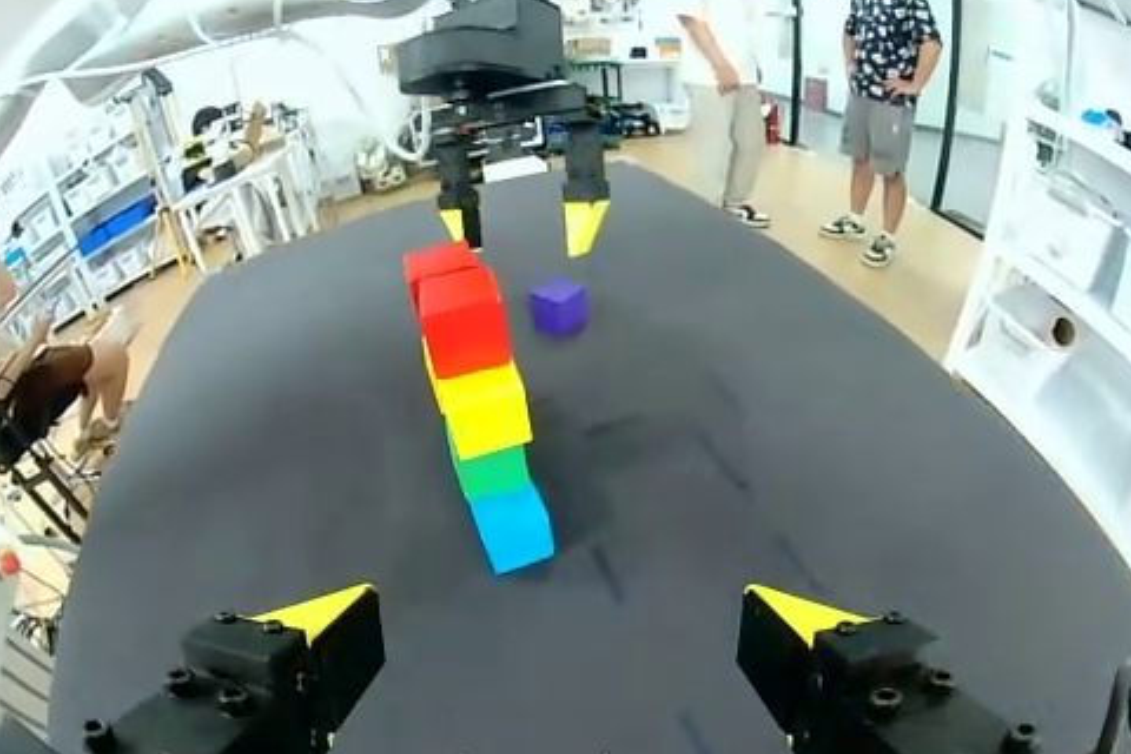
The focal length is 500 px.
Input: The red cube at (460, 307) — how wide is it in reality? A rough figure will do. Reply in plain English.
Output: The red cube at (460, 307): about 0.03 m.
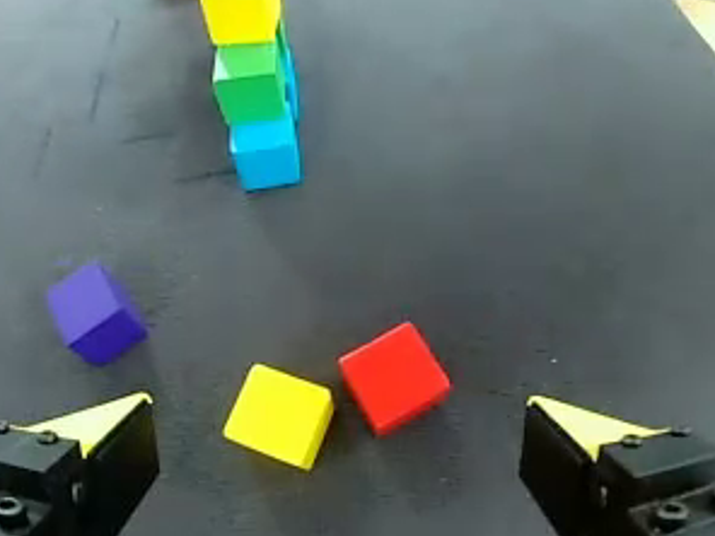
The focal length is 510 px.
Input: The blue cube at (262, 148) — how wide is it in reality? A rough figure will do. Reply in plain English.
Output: The blue cube at (262, 148): about 0.03 m.
